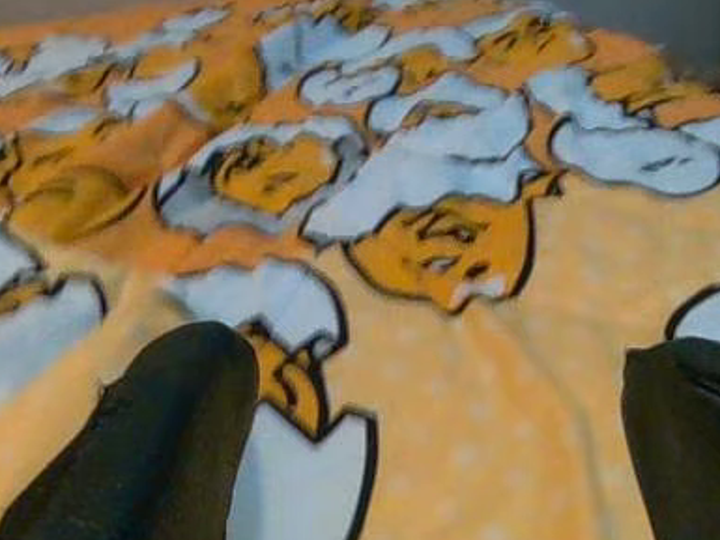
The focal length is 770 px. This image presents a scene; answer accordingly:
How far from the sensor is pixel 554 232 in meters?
0.47

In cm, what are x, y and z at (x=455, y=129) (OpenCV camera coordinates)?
(7.7, -11.2, 62.0)

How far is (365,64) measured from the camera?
830 mm

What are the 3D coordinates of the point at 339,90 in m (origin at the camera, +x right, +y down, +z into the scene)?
(-0.020, -0.175, 0.762)

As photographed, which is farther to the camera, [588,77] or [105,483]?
[588,77]

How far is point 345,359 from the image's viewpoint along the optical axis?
0.39 metres

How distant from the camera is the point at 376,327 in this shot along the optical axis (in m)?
0.41

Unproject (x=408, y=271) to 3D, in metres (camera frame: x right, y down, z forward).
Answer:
(0.028, 0.002, 0.450)

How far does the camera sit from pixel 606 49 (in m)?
0.77

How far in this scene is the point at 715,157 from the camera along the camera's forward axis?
0.53 meters

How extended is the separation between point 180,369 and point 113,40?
3.503 ft

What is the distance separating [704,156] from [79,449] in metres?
0.54

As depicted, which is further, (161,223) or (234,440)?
(161,223)

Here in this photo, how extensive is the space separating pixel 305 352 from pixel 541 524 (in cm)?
15.7

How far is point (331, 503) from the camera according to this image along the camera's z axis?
31.6 centimetres

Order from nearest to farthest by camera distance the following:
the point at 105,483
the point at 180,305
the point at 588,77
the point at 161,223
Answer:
the point at 105,483 < the point at 180,305 < the point at 161,223 < the point at 588,77

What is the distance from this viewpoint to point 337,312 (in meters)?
0.42

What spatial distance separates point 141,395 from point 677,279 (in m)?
0.38

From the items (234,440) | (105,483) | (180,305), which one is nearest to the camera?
(105,483)

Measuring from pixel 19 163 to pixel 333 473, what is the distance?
517 mm

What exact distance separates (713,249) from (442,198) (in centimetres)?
17.6

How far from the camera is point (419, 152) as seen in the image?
591 millimetres

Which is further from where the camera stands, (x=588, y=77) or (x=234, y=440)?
(x=588, y=77)
